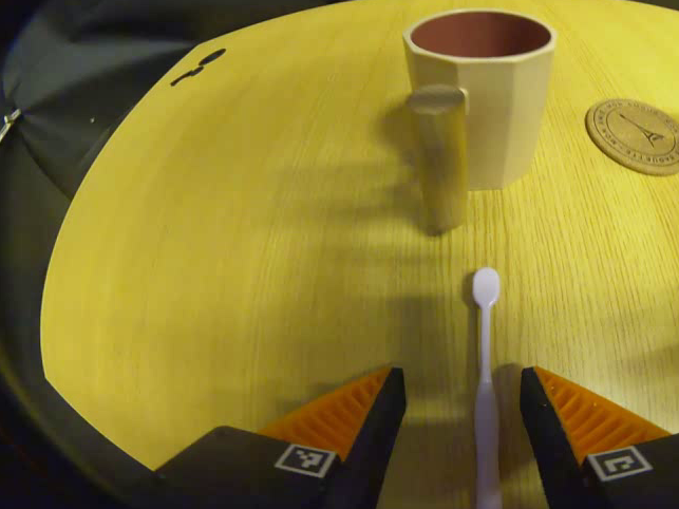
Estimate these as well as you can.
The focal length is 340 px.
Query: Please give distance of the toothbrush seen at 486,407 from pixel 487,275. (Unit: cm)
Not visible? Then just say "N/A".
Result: 7.8 cm
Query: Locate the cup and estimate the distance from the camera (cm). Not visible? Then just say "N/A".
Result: 483,95, 11.9 cm
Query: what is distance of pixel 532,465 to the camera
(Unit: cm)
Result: 11.7 cm
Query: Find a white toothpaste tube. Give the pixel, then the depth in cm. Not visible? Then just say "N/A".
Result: N/A
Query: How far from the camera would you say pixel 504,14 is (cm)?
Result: 12.3 cm
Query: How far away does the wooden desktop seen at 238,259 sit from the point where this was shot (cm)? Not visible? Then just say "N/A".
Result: 23.3 cm
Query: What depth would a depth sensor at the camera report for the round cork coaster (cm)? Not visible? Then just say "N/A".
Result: 16.1 cm
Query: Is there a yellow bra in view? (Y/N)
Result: N
